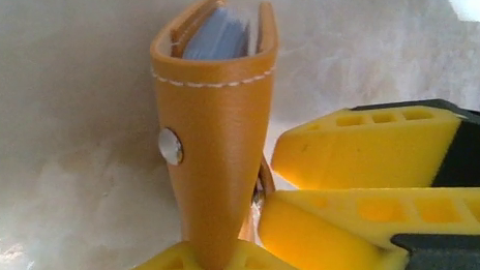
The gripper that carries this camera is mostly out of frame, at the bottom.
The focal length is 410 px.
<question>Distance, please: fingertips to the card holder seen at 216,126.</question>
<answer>Roughly 1.7 inches.</answer>
